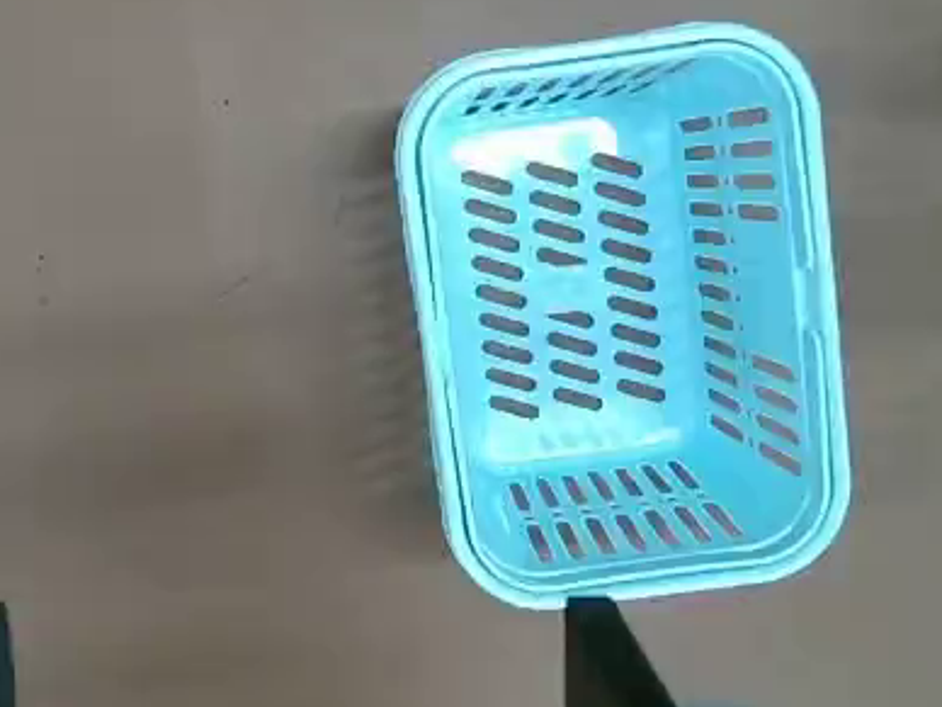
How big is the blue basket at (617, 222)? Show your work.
Physical size: about 26.7 cm
Edge pixels: (595, 41), (664, 593)
Apparent size = sqrt((664 - 595)^2 + (593 - 41)^2) = 556 px
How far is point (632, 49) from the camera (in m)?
0.433
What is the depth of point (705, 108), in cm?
51.5
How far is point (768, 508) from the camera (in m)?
0.489
